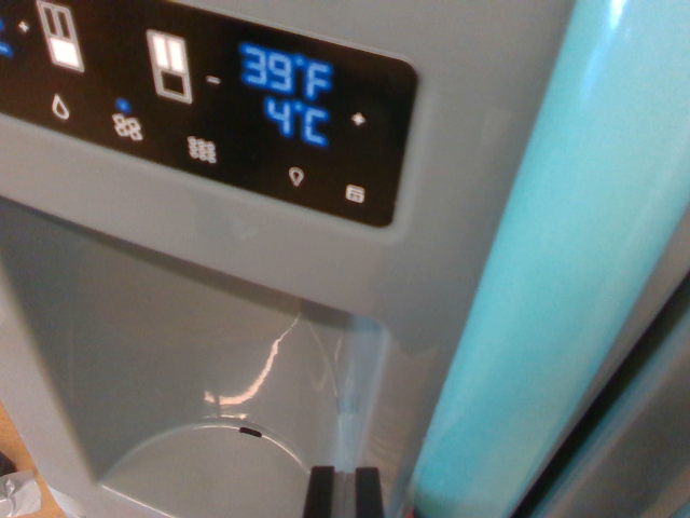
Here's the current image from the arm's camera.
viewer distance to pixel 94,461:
10 inches
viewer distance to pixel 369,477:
6 inches
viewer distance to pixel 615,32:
3 inches
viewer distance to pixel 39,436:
10 inches
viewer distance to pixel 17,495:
18 inches
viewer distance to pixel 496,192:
5 inches
